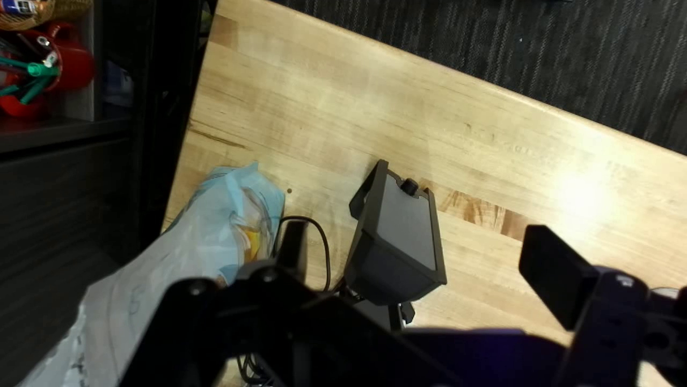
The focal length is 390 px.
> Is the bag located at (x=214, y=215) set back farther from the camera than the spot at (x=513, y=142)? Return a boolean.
False
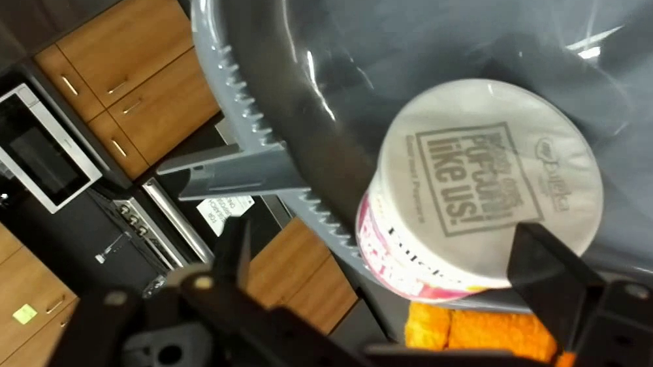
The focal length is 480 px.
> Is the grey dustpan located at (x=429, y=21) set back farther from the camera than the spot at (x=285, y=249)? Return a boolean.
False
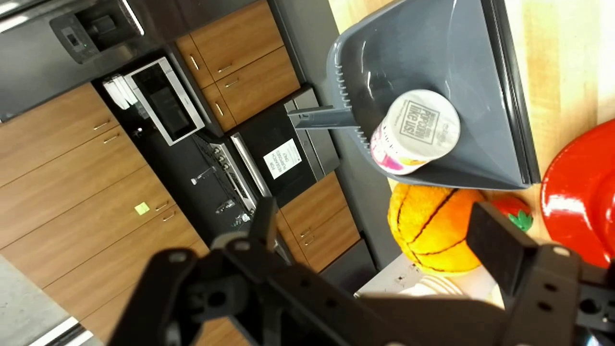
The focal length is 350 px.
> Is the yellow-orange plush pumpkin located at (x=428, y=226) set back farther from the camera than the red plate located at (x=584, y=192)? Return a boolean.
True
